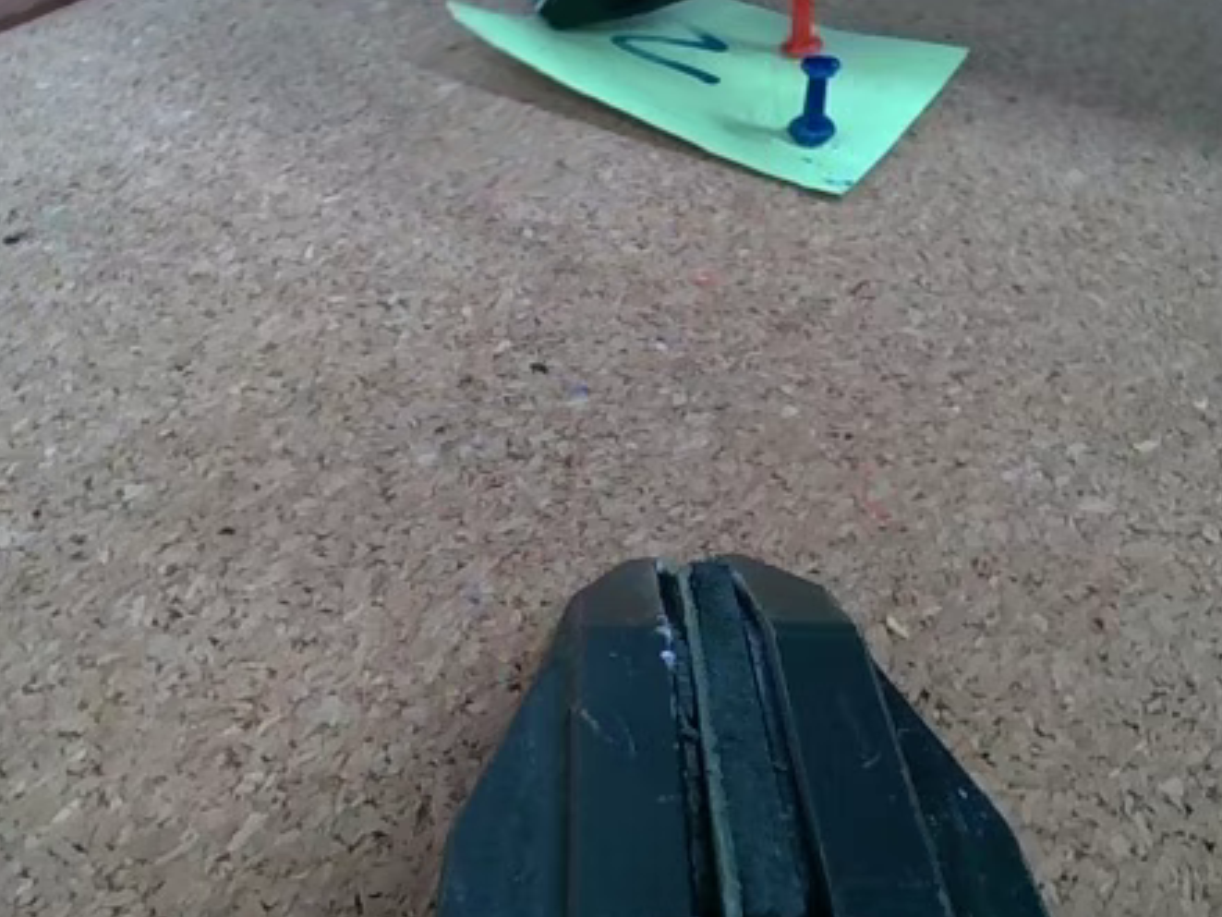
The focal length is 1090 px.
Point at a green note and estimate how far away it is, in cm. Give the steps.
Location: (694, 70)
Opposite edges: (460, 24), (909, 123)
Size in pixels = √((909 − 460)² + (123 − 24)²) = 460 px
Real size ≈ 7.9 cm
Depth = focal length × real size ÷ size in pixels = 1090 × 7.9 ÷ 460 = 18.7 cm
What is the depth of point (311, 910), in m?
0.090
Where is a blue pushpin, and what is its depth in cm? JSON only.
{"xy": [813, 126], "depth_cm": 17.2}
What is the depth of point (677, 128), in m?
0.173
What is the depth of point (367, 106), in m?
0.178
